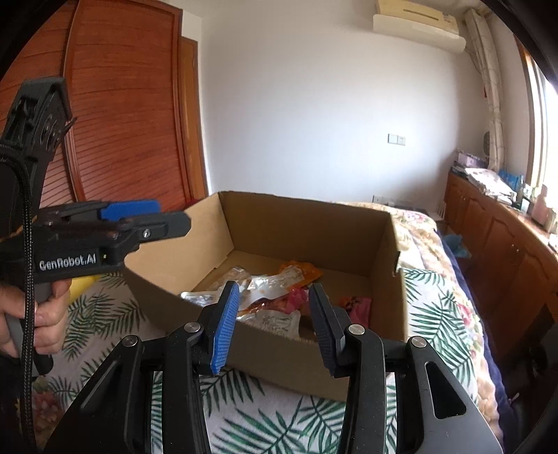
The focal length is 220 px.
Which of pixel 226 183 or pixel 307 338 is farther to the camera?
pixel 226 183

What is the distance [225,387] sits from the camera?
0.19 m

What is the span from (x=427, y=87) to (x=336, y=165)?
1205 millimetres

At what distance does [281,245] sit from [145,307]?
9.68 inches

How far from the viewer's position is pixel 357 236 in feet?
1.03

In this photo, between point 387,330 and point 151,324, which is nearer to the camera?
point 387,330

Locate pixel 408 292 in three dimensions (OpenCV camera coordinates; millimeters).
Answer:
(226, 101, 296)

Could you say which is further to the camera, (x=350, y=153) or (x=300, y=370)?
(x=350, y=153)

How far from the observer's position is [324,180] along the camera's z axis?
1955mm

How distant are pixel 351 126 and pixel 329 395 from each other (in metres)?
1.93

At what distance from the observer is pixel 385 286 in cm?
21.0

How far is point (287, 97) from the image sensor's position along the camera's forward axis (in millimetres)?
1672

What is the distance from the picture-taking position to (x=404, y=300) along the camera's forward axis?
0.464 feet

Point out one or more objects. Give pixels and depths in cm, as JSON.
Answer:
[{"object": "wooden wardrobe", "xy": [122, 115], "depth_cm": 68.9}, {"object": "orange packet", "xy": [300, 270], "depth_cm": 33.6}, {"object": "leaf-print cover", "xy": [265, 412], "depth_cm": 16.4}]

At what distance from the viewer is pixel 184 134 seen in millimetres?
1120

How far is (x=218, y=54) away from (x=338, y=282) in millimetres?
2369

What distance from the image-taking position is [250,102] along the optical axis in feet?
5.86

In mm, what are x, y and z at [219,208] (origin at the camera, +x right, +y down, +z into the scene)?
(-99, -44, 390)
